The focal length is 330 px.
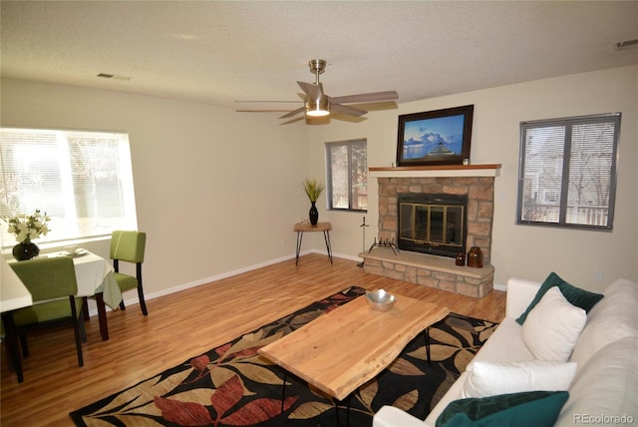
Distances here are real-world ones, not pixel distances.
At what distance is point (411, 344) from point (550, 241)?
2293 mm

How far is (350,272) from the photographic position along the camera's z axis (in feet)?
16.9

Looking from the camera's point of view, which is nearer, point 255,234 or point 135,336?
point 135,336

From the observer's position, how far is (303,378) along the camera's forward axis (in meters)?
1.80

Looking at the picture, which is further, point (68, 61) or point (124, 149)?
point (124, 149)

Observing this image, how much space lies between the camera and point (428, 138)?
184 inches

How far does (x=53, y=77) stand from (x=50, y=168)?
97 cm

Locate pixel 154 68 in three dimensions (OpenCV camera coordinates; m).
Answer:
(-1.52, -1.34, 2.99)

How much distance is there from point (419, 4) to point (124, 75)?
2822mm

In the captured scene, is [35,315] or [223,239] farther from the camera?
[223,239]

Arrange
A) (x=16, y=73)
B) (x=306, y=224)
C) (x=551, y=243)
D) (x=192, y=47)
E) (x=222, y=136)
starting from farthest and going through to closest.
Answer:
(x=306, y=224)
(x=222, y=136)
(x=551, y=243)
(x=16, y=73)
(x=192, y=47)

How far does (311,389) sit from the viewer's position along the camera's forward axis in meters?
2.39

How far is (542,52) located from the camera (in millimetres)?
2822

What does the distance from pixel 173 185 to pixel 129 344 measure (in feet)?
6.94

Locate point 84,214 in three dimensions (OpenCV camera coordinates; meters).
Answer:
(-2.76, 0.02, 3.82)

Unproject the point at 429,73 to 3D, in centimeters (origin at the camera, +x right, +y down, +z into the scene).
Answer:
(114, -145, 337)

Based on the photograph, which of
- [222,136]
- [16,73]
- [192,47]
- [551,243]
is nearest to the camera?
[192,47]

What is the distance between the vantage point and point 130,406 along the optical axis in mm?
2270

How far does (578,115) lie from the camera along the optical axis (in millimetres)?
3557

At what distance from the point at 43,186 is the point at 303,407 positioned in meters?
3.56

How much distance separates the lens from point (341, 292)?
4.29 m

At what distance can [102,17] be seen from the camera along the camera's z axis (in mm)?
2002

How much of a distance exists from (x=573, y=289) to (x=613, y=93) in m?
2.53
